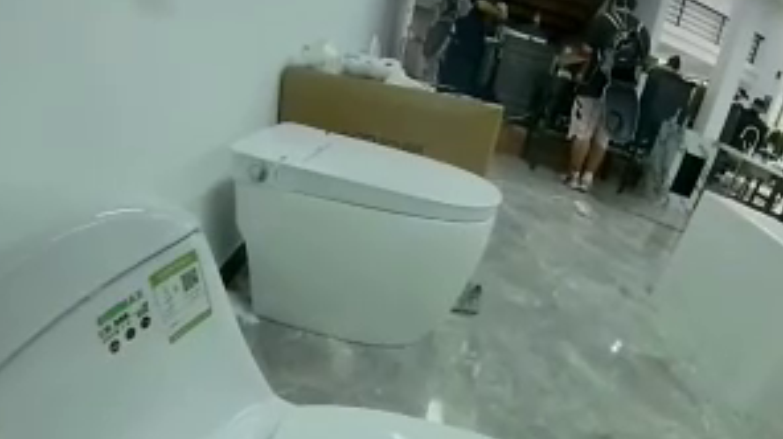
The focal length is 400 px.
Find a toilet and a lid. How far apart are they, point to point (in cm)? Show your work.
Toilet: pixel (366, 239), depth ≈ 96.6 cm
Lid: pixel (302, 159), depth ≈ 94.7 cm
Difference across the image ≈ 24.9 cm
Depth difference = 96.6 − 94.7 = 1.9 cm
Distance = √(difference across the image² + depth difference²) = √(24.9² + 1.9²) = 25.0 cm
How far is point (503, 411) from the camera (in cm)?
102.1
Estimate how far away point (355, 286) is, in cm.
105.3
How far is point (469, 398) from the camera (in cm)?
105.0
